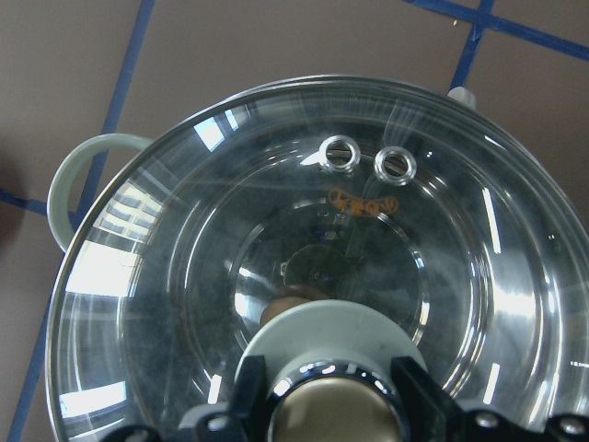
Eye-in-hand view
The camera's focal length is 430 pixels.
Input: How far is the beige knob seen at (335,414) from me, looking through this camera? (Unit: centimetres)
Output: Around 12.1 centimetres
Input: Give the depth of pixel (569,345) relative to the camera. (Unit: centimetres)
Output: Around 19.6 centimetres
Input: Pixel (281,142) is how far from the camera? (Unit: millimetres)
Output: Around 215 millimetres
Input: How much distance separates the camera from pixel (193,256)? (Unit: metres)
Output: Around 0.242 metres
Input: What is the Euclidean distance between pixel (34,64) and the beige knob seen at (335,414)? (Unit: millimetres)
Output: Around 344 millimetres
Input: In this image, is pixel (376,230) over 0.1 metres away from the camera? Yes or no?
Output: Yes
